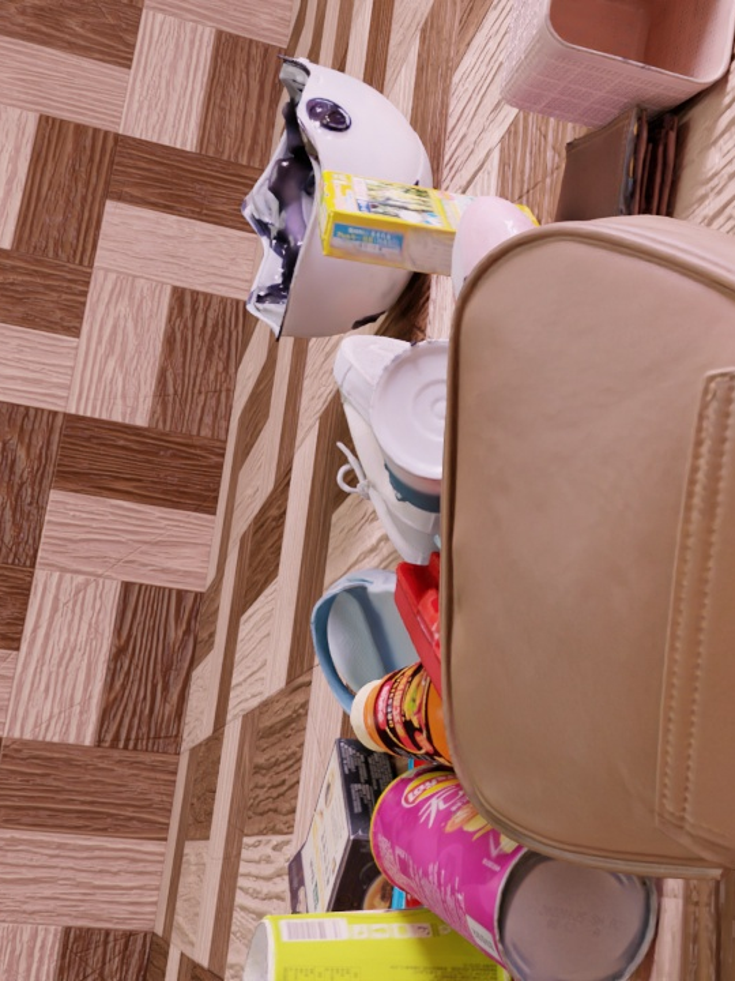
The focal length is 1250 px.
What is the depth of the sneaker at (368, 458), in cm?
88.9
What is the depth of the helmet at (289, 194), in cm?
111.7
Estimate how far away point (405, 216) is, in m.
0.763
